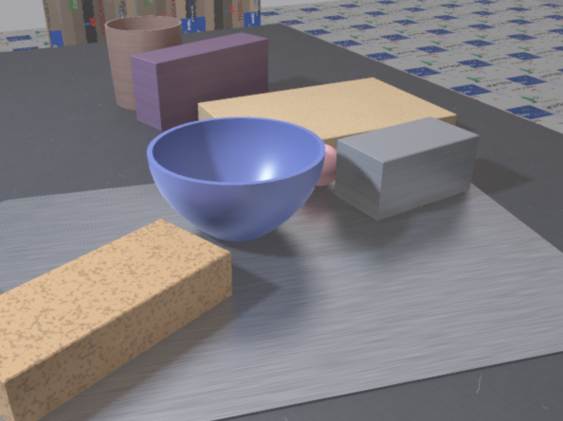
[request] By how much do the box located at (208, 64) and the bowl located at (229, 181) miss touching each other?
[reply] Approx. 166 mm
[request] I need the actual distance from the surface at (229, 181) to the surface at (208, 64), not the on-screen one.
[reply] Approx. 226 mm
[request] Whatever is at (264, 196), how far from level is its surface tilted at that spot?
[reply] Approx. 80°
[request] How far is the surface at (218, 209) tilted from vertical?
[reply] Approx. 19°
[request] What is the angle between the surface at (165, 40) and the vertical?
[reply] Approx. 0°
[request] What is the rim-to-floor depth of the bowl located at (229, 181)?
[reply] Approx. 60 mm
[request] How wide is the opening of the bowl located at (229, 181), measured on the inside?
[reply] Approx. 121 mm
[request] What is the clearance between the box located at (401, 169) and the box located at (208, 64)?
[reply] Approx. 232 mm
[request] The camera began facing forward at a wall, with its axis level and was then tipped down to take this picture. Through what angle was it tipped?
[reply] Approx. 28°
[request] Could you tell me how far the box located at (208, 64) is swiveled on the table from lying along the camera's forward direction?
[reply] Approx. 44°
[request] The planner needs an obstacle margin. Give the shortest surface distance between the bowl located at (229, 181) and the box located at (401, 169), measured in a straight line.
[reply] Approx. 33 mm
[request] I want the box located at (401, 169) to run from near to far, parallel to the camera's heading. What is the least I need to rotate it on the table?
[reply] Approx. 56°
